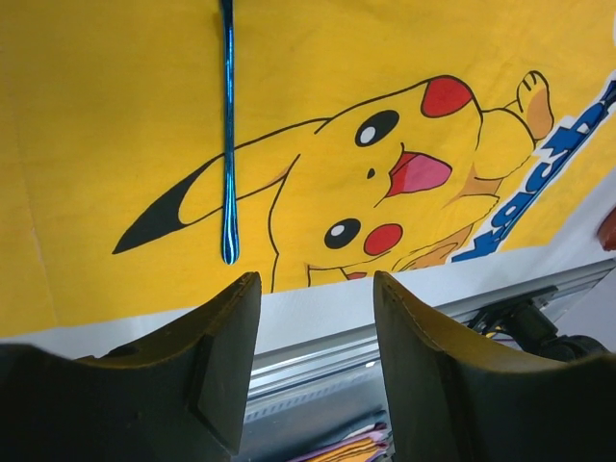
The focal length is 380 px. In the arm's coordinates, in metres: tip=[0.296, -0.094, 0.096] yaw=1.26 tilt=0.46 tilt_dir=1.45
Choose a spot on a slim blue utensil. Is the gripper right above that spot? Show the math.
Slim blue utensil: pixel (229, 207)
Spot straight below the gripper: (250, 172)
Gap right in the picture ≈ -0.016 m
Gap up in the picture ≈ -0.020 m
Picture right, in the arm's axes = (cos(yaw), sin(yaw)) = (cos(1.26), sin(1.26)) = (0.306, 0.952)
Picture up, in the arm's axes = (-sin(yaw), cos(yaw)) = (-0.952, 0.306)
Move = gap right × picture right + gap up × picture up = -0.016 × (0.306, 0.952) + (-0.020) × (-0.952, 0.306) = (0.014, -0.021) m
Goal = tip + move = (0.296, -0.094) + (0.014, -0.021) = (0.310, -0.115) m
Distance to move = √(0.014² + (-0.021)²) = 0.025 m
Lined up (within 0.02 m)? 0.025 ≥ 0.02, so no
